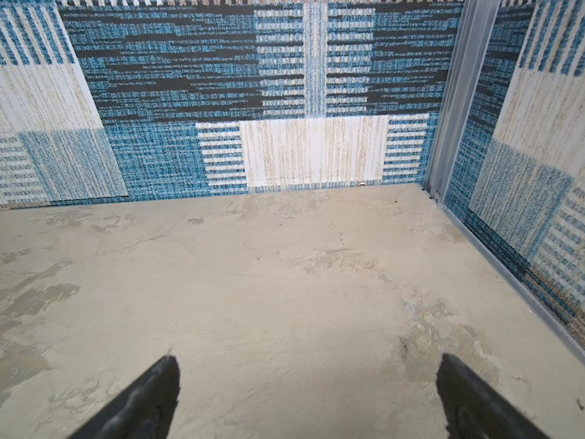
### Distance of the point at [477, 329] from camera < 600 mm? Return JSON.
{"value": true}

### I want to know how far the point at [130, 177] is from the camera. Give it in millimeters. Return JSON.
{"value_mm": 485}

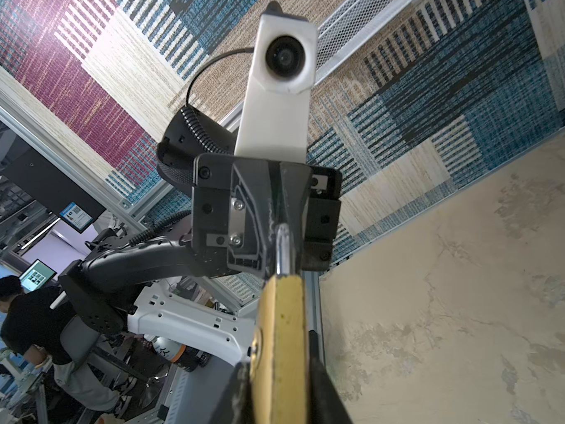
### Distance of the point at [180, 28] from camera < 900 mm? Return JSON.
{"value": true}

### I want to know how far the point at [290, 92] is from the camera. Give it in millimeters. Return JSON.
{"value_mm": 171}

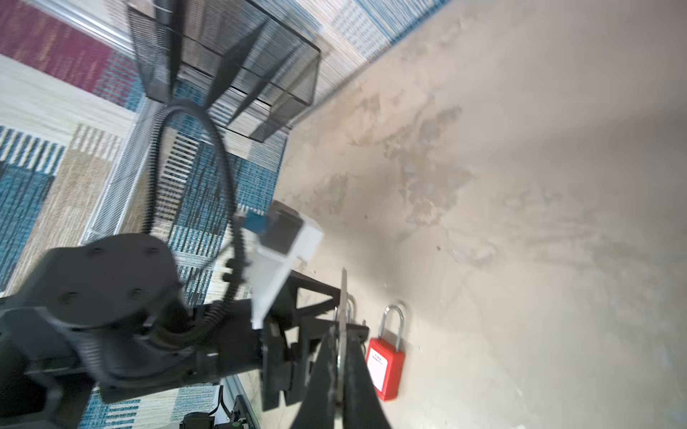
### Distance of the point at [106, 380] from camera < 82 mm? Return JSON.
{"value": false}

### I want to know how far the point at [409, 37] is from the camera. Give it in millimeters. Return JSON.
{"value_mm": 418}

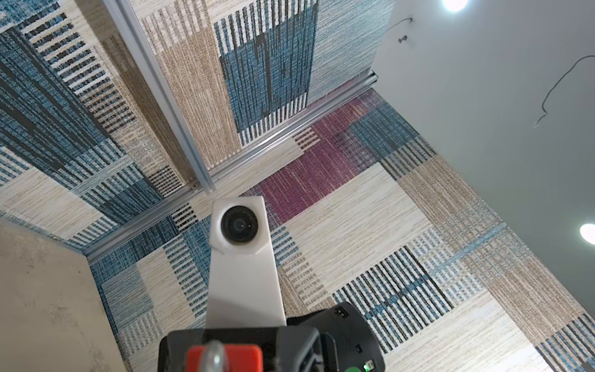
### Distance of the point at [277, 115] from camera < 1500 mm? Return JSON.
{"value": true}

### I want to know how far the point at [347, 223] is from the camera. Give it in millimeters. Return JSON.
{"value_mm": 883}

